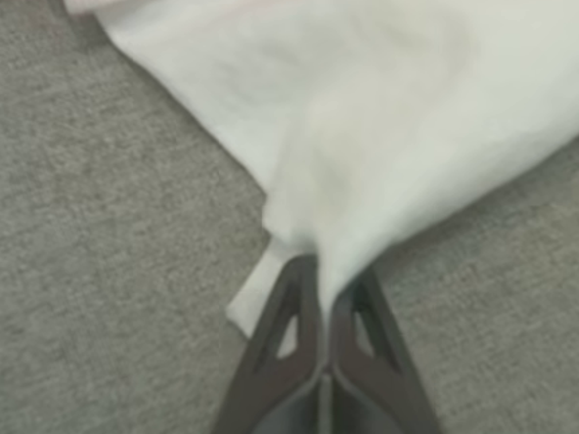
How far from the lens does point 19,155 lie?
113mm

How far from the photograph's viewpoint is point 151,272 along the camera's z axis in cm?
10.6

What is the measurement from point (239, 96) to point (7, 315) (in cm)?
5.3

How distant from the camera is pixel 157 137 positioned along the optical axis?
116mm

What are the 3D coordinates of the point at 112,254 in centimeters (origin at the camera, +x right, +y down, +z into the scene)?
(-2.9, 0.6, 10.7)

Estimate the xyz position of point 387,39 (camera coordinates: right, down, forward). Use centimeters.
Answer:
(1.6, -2.9, 11.0)

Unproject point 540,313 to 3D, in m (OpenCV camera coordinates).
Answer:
(0.042, 0.016, 0.110)

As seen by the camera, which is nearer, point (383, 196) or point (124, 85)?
point (383, 196)

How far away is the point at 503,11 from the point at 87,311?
0.269ft

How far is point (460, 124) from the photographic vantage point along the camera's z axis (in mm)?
99

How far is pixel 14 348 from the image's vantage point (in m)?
0.099

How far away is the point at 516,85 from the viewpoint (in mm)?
102

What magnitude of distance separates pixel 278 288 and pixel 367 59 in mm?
43

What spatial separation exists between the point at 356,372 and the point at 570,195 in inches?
2.54

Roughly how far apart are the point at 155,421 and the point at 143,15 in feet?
0.231

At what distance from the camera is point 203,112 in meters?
0.117

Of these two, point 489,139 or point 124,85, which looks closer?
point 489,139

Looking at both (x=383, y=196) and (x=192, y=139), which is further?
(x=192, y=139)

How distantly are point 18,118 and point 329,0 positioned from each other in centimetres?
5.8

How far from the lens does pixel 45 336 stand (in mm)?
100

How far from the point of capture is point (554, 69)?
10.4 centimetres
